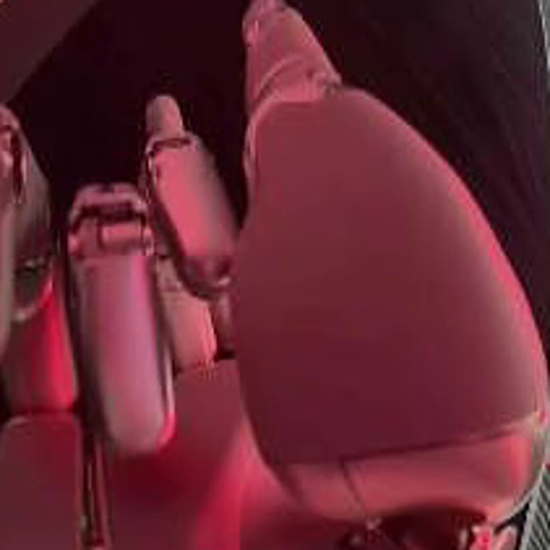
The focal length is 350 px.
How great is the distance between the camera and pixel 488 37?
3.705 ft

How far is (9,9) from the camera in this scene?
0.169 meters

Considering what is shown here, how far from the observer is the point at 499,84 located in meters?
1.112

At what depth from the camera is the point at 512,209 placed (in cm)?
104.7

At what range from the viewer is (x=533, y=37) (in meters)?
1.390

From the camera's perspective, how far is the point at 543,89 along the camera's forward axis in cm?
133.6
